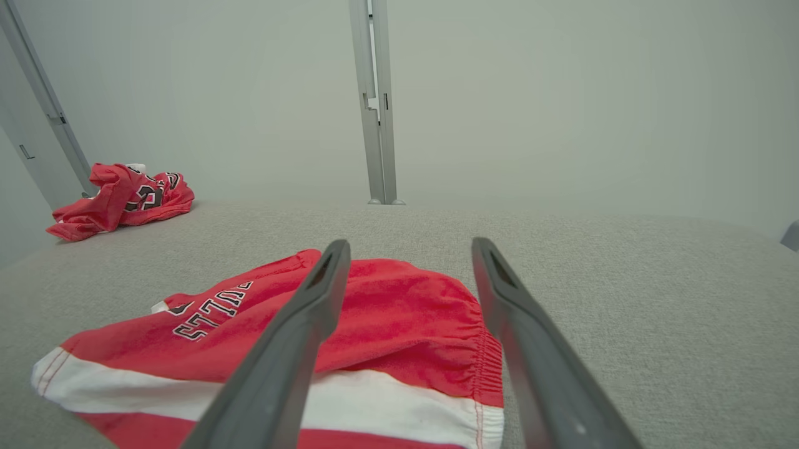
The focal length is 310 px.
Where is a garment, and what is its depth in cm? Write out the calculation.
Pixel: (137, 200)
Endpoints: (108, 165), (123, 224)
Size in the image = √((123 − 108)² + (224 − 165)²) = 61 px
Actual size ≈ 9.2 cm
Distance from the camera = focal length × actual size / size in the image = 310 × 9.2 / 61 = 46.8 cm
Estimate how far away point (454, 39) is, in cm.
61.6
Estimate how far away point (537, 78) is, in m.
0.618
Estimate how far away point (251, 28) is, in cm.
68.0
